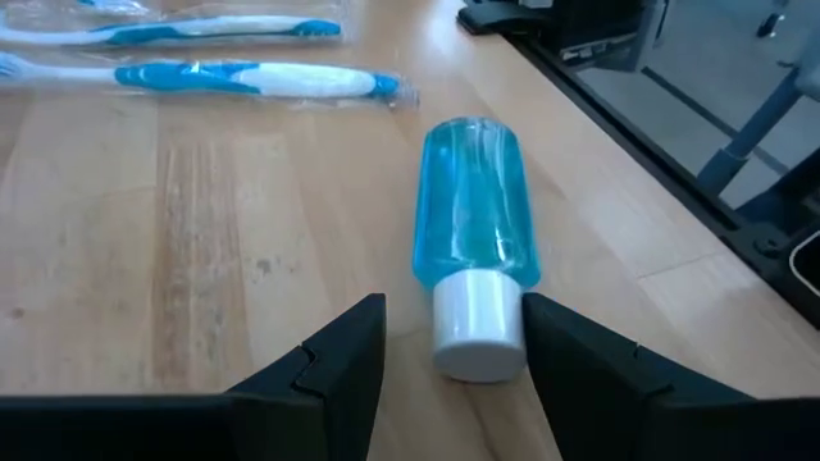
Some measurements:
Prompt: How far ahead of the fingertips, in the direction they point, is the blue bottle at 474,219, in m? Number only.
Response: 0.012

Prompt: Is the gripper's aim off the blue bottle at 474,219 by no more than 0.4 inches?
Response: No

